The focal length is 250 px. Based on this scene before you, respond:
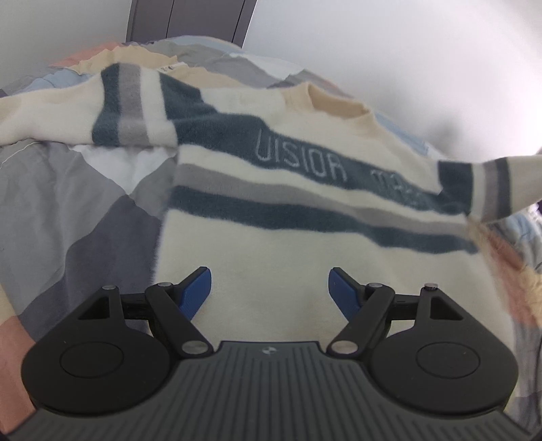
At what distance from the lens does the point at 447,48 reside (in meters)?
0.767

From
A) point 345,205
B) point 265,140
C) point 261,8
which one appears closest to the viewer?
point 345,205

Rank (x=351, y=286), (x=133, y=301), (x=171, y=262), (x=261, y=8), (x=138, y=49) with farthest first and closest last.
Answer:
(x=261, y=8)
(x=138, y=49)
(x=171, y=262)
(x=351, y=286)
(x=133, y=301)

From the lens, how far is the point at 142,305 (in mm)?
89

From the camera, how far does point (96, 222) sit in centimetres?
17.9

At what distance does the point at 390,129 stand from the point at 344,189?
43.9cm

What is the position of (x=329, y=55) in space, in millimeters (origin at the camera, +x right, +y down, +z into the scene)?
(282, -758, 1047)

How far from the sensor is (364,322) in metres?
0.073

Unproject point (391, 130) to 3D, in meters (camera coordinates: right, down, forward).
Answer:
(0.323, -0.224, 0.613)

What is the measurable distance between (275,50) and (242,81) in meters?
0.815

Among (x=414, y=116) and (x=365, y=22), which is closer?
(x=365, y=22)

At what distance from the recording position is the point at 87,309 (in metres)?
0.071

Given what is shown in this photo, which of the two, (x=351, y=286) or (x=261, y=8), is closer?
(x=351, y=286)

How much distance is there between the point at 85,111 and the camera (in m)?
0.250

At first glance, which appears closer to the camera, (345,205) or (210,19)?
(345,205)

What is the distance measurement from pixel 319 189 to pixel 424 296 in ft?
0.670

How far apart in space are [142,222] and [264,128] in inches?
7.84

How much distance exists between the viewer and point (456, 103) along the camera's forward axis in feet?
2.944

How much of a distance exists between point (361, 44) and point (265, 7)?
0.519 meters

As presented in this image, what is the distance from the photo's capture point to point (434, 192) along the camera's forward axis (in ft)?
1.358

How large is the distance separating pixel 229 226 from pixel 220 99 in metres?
0.251

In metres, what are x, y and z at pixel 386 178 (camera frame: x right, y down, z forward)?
(0.176, -0.054, 0.363)

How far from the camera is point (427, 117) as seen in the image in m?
1.010
